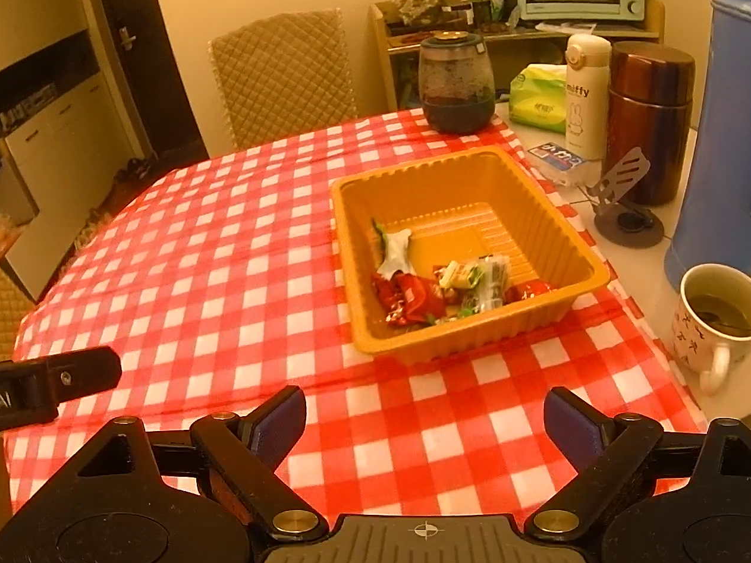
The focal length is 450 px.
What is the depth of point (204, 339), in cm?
43.7
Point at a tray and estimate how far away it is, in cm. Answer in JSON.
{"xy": [471, 203], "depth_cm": 54.7}
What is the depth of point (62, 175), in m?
1.895
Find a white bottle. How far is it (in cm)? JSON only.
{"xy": [586, 56], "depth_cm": 50.4}
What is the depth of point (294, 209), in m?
0.601
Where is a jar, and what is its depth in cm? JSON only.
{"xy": [457, 88], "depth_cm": 64.9}
